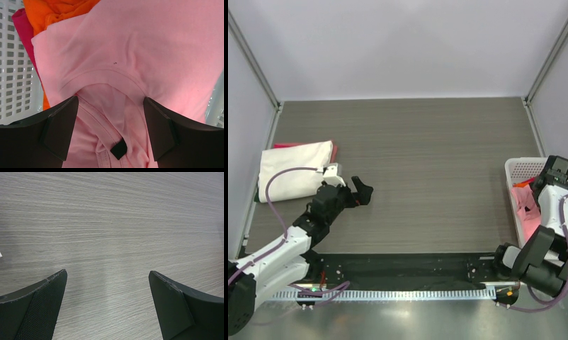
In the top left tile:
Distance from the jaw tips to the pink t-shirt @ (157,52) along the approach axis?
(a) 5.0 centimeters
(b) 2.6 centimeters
(b) 2.6 centimeters
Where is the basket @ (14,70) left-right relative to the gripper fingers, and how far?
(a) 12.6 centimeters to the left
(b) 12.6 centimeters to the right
(a) 12.6 centimeters to the left
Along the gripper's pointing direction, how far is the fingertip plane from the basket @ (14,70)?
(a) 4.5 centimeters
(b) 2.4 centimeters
(a) 4.5 centimeters
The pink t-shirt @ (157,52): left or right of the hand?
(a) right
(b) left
(a) right
